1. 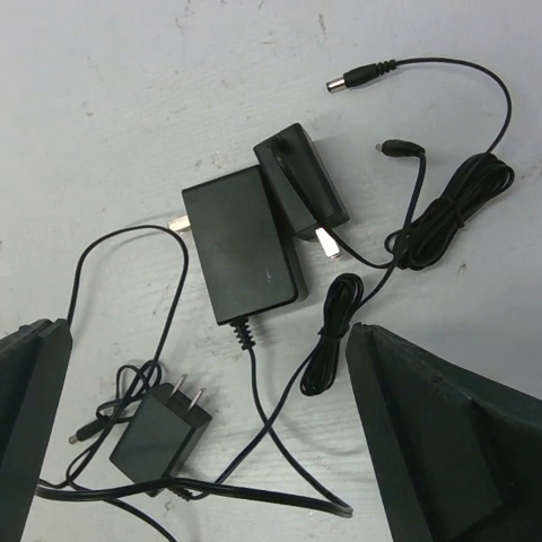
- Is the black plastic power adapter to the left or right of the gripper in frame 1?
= left
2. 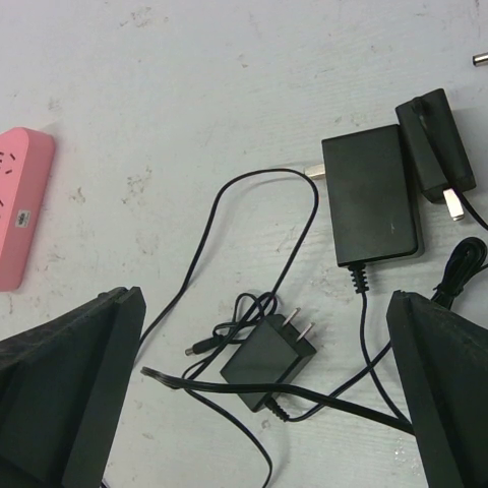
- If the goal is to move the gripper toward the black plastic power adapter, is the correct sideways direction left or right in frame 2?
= right
